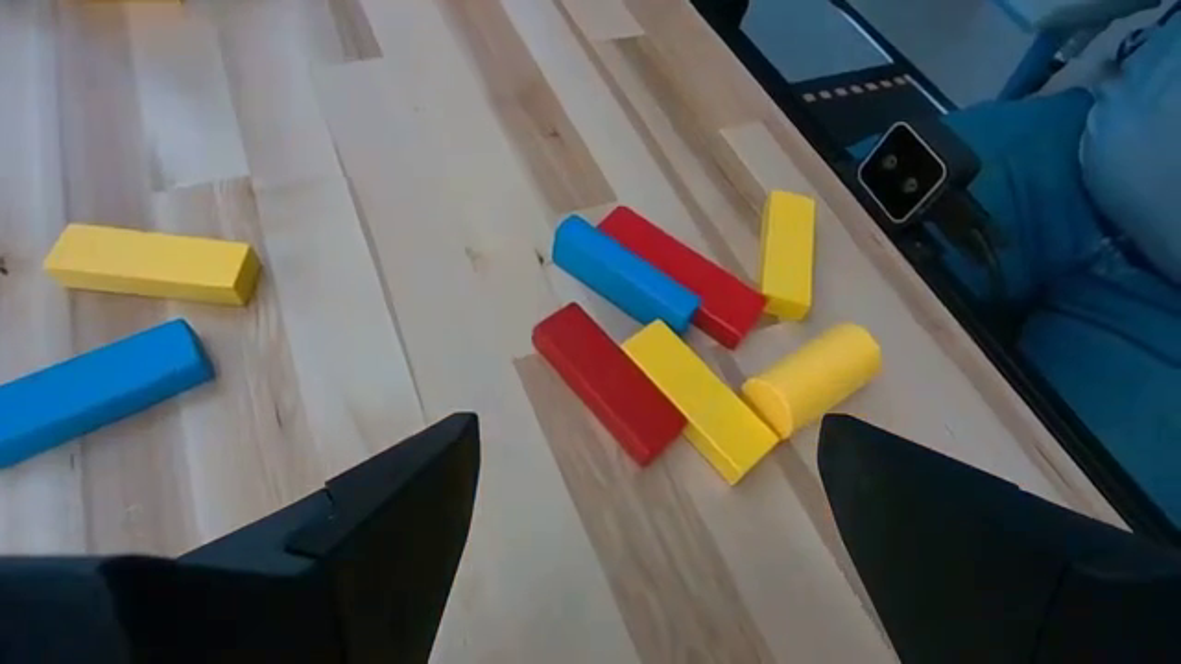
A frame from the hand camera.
Prompt: is the red block at [633, 408] thinner than 10 millimetres across
Response: Nope

Prompt: Say the depth of the blue block at [67, 399].
Response: 215 millimetres

Prompt: real length of the red block at [633, 408]?
Response: 74 millimetres

